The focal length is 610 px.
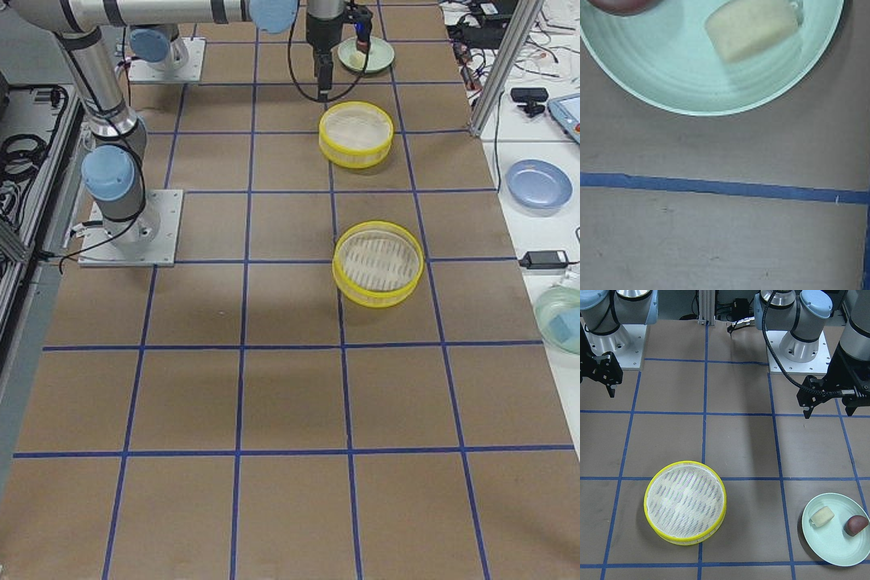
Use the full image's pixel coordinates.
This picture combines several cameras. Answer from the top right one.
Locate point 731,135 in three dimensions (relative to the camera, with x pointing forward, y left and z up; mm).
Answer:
(466, -5, 7)

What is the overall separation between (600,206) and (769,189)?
0.131 meters

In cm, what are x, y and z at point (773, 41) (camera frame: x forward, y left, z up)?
(44.0, -3.5, 7.4)

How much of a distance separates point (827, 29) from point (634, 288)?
0.806ft

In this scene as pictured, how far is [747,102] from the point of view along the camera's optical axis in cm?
44.5

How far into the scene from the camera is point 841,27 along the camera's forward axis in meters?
0.449

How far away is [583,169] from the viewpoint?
0.487 metres

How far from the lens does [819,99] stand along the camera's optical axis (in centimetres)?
45.3

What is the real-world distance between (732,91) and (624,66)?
8.2 cm

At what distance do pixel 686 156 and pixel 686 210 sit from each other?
4.1cm

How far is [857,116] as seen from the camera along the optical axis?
44.8cm

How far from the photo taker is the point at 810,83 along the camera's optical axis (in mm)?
454

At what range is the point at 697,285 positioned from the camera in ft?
1.554

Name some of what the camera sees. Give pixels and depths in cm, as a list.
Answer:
- cream-white bun (752, 25): 42.8 cm

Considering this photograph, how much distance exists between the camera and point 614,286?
0.485 m
